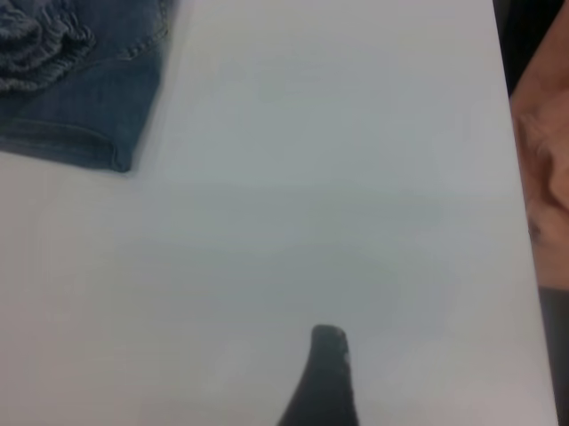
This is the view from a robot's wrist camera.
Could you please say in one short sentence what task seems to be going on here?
The robot seems to be handling or folding a piece of blue denim clothing.
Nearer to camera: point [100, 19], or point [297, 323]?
point [297, 323]
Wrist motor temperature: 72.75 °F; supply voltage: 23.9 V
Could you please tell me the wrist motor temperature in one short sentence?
The wrist motor temperature is 72.75 °F.
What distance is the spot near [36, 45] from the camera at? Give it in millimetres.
503
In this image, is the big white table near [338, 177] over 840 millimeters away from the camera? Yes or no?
No
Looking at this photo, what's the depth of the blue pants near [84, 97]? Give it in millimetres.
491
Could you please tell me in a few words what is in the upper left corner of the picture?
A blue denim garment
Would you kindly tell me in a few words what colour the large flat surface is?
White
